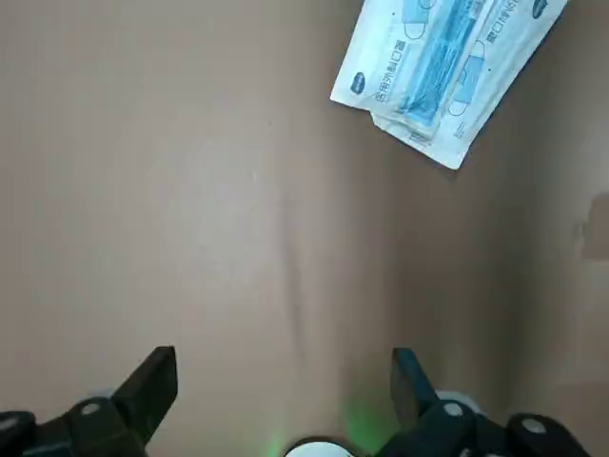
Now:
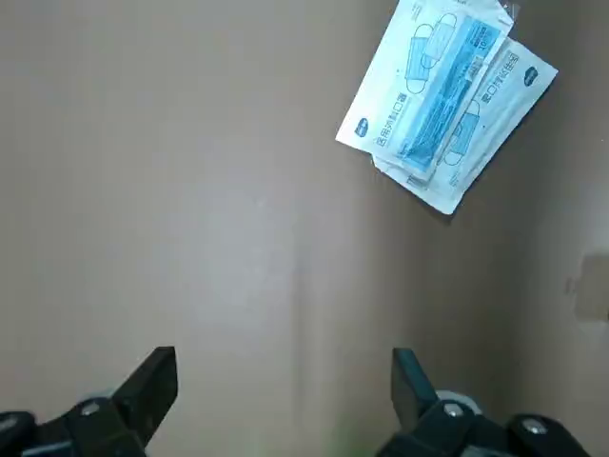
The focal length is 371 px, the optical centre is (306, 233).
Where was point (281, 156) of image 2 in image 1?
[272, 123]
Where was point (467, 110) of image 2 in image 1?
[472, 53]
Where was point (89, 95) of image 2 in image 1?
[47, 73]
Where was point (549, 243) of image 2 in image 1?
[558, 188]
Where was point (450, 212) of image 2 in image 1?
[456, 167]
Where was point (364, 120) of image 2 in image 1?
[360, 74]
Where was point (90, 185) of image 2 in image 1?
[67, 175]
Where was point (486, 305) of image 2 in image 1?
[495, 256]
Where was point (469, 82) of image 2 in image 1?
[473, 20]
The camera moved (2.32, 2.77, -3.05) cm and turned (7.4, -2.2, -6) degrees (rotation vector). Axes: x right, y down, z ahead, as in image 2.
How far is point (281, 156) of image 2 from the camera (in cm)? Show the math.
In image 1: (272, 123)
Lens distortion: small
Corrected for the turn = (272, 123) rotated by (-7.4, 2.2, 6) degrees = (296, 171)
Shift in x = 296 − 281 = 15 px
Pixels from centre = 296 − 306 = -10 px
Depth = (focal length × move right − pixels from centre × move ahead) / shift = (371 × 2.32 − (-10) × (-3.05)) / 15 = (860.72 − 30.5) / 15 = 830.22 / 15 = 55.3 cm
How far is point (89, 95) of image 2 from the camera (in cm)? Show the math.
In image 1: (47, 73)
Lens distortion: small
Corrected for the turn = (47, 73) rotated by (-7.4, 2.2, 6) degrees = (94, 107)
Shift in y = 107 − 95 = 12 px
Pixels from centre = 107 − 233 = -126 px
Depth = (focal length × move down − pixels from centre × move ahead) / shift = (371 × 2.77 − (-126) × (-3.05)) / 12 = (1027.67 − 384.3) / 12 = 643.37 / 12 = 53.6 cm
